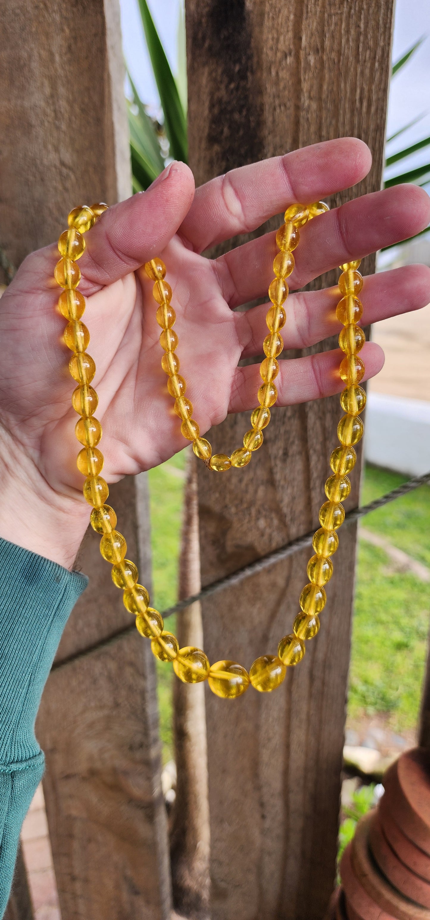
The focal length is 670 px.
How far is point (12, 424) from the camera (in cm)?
27.4
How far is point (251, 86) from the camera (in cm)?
26.3
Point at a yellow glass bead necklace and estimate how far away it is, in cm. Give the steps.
Pixel: (202, 448)
Edge pixels: (106, 205), (242, 691)
Size in the image = √((242 - 106)² + (691 - 205)²) = 505 px
True size ≈ 19.5 cm
Depth = focal length × true size / size in the image = 670 × 19.5 / 505 = 25.9 cm
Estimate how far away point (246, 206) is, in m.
0.247
